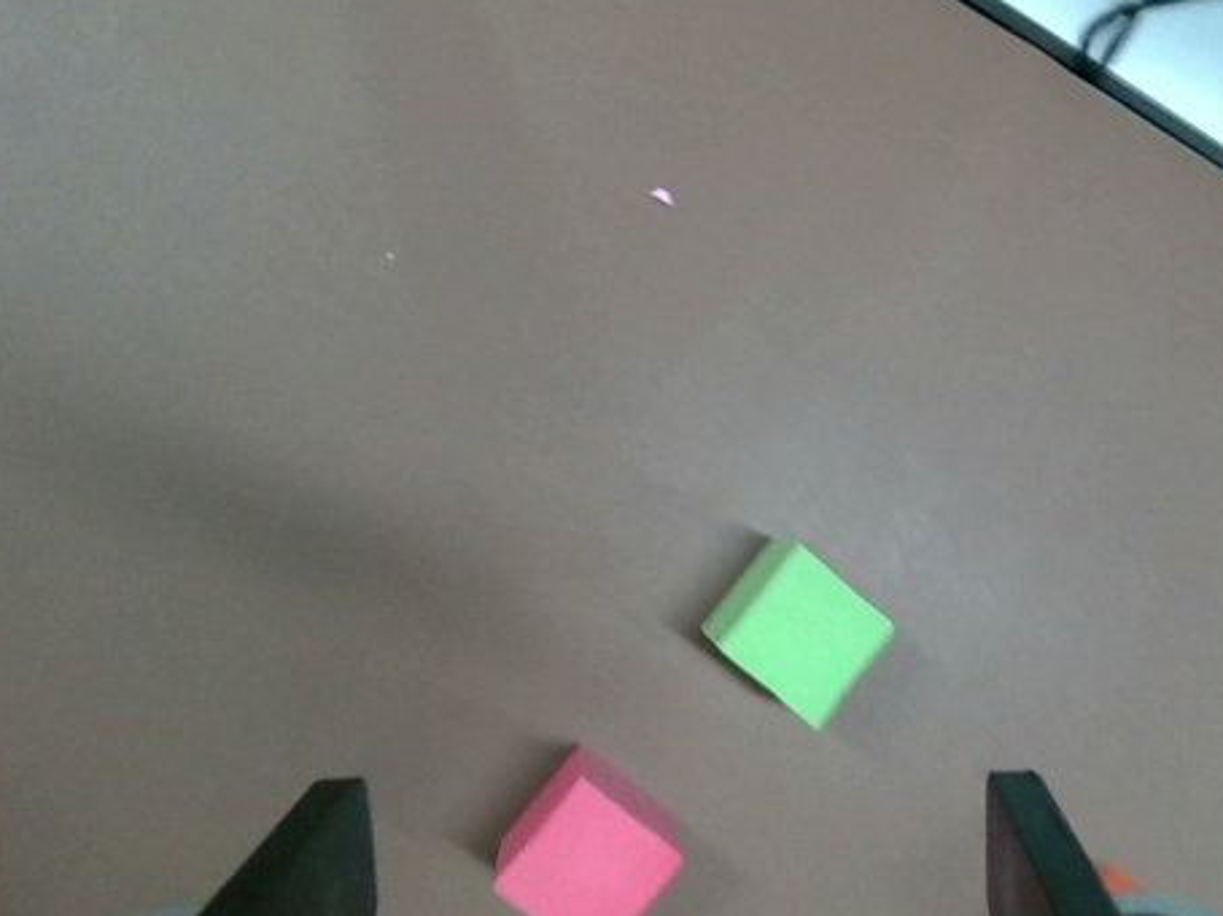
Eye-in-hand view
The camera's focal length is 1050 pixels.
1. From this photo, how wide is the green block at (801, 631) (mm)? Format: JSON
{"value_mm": 71}
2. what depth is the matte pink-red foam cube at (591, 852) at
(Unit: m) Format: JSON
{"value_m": 0.449}
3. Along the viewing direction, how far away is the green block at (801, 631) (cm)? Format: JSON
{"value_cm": 47.0}
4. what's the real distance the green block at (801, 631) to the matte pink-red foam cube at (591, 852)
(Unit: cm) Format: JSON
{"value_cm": 13.1}
